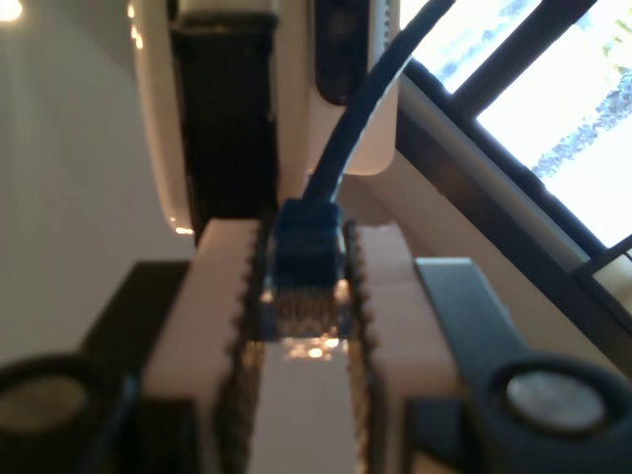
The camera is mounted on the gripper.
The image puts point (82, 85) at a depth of 1.90 m.
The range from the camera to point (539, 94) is 2.67 m.
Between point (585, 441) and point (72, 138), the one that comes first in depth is point (585, 441).
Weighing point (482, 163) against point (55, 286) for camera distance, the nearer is point (55, 286).
